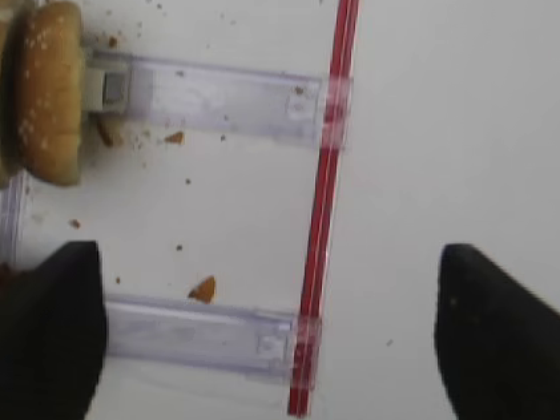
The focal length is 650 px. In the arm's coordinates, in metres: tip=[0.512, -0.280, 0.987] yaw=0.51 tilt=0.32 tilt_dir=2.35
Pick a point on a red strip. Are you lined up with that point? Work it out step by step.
Red strip: pixel (309, 356)
Where the gripper would land: (304, 146)
Gap right in the picture ≈ 0.004 m
Gap up in the picture ≈ -0.113 m
Picture right, in the arm's axes = (cos(yaw), sin(yaw)) = (cos(0.51), sin(0.51)) = (0.873, 0.488)
Picture up, in the arm's axes = (-sin(yaw), cos(yaw)) = (-0.488, 0.873)
Move = gap right × picture right + gap up × picture up = 0.004 × (0.873, 0.488) + (-0.113) × (-0.488, 0.873) = (0.059, -0.097) m
Target = tip + move = (0.512, -0.280) + (0.059, -0.097) = (0.571, -0.377) m
Distance to move = √(0.059² + (-0.097)²) = 0.114 m
Lined up (within 0.02 m)? 0.114 ≥ 0.02, so no
